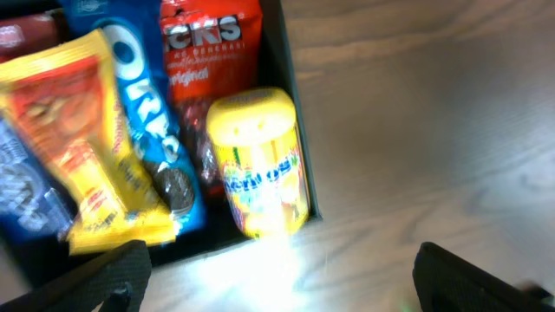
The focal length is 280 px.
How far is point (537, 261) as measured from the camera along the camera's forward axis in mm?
402

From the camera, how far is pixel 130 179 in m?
0.167

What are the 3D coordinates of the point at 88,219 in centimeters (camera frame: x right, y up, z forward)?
(-10.8, -3.6, 15.8)

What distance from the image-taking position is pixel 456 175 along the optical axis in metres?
0.324

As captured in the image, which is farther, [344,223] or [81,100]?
[344,223]

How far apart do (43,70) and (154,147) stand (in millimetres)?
66

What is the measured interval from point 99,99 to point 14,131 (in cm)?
4.8

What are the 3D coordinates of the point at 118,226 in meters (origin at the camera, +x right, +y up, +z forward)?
(-0.096, -0.042, 0.166)

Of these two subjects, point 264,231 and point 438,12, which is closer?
point 264,231

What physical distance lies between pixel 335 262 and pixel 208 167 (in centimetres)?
19.6

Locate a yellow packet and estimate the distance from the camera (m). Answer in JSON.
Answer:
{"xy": [87, 152], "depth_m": 0.142}

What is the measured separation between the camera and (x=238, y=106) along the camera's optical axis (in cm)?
16.1

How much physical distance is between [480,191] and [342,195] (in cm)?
18.4

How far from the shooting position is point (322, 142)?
0.275 metres

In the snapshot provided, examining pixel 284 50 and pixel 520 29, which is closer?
pixel 284 50

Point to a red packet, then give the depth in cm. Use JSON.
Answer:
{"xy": [212, 47], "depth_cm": 19.4}

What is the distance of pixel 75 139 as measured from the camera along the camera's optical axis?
0.141 m

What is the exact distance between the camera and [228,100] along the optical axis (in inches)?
6.55

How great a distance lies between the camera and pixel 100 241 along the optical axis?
0.172 meters

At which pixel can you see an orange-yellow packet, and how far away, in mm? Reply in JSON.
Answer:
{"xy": [70, 113], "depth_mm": 140}

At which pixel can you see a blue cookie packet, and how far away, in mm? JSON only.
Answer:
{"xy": [144, 130], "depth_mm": 169}
